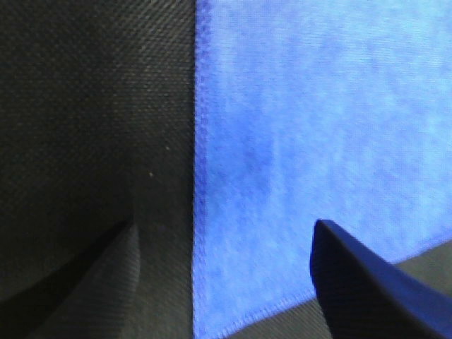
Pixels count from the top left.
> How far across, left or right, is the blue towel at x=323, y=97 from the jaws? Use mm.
46 to the right
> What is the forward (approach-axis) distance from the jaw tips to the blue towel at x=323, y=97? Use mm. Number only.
57
